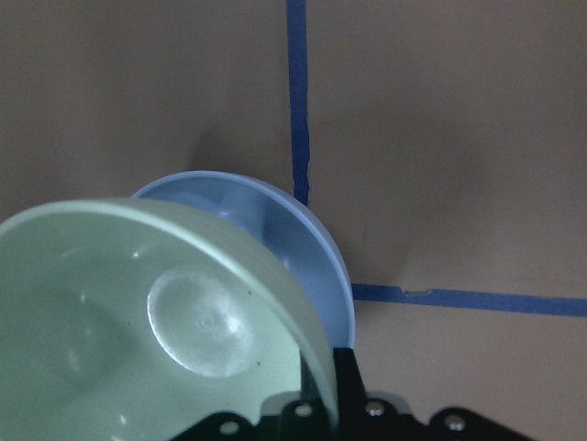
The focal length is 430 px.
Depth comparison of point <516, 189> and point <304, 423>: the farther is point <516, 189>.
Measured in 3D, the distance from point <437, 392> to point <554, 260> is 0.098 m.
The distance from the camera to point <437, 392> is 0.245 m.
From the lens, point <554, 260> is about 0.210 m away.
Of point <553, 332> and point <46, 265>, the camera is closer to point <46, 265>.
